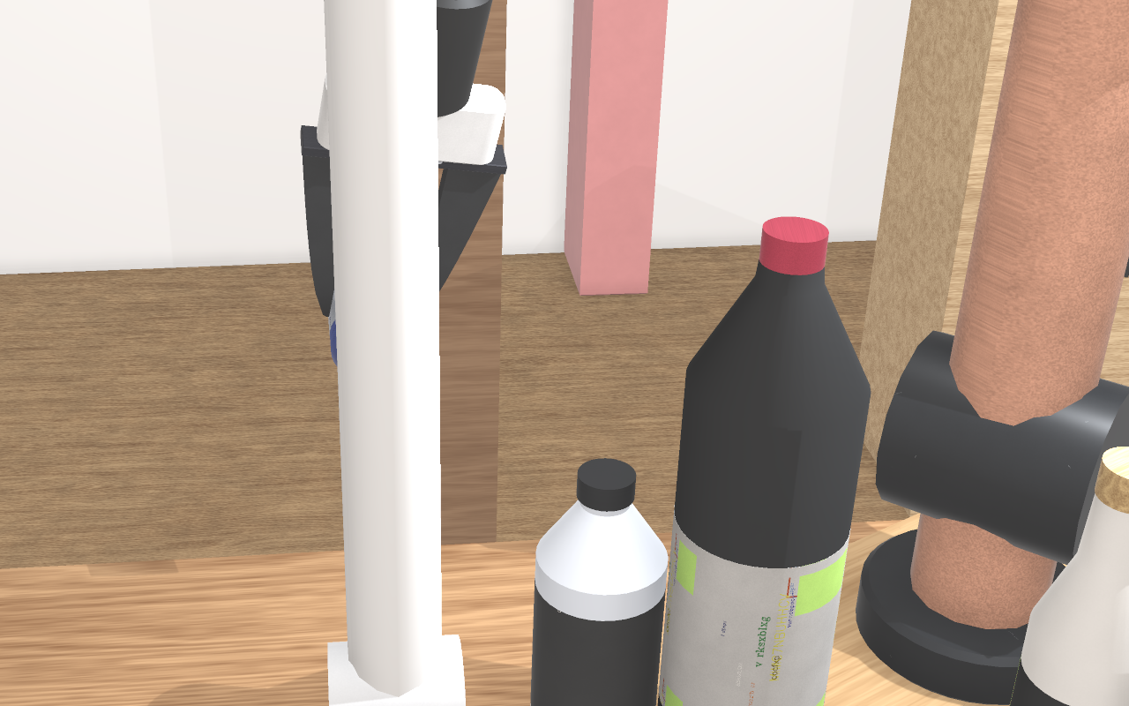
Range to the bottle at pixel (x=765, y=488) in centimetres?
Answer: 69.9
Check: the point at (x=820, y=704) nearer than 43 cm to camera? (yes/no)
Answer: No.
Where along the depth axis is the point at (x=993, y=507), counting from the camera in centimetres?
Answer: 82.9
Judging by depth only, is the point at (x=120, y=461) nearer to the viewer than the point at (x=41, y=632)? (yes/no)
Answer: No.
How much distance lies between the bottle at pixel (x=765, y=488) and the point at (x=215, y=446), point to point in centimetres?
Answer: 219.7
nearer the camera? the point at (x=1105, y=180) or the point at (x=340, y=221)
Answer: point at (x=340, y=221)
